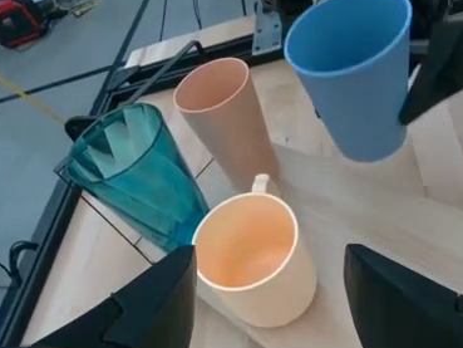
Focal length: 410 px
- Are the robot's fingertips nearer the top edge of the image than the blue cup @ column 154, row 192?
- No.
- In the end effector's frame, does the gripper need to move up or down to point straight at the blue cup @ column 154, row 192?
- Down.
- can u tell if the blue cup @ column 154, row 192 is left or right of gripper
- Left.
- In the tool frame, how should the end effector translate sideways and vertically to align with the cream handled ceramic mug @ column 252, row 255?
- Right by 0.4 centimetres, down by 11.7 centimetres.
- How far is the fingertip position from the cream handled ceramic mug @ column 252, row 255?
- 25.2 centimetres.
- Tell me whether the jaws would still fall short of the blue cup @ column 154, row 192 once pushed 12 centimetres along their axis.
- Yes.
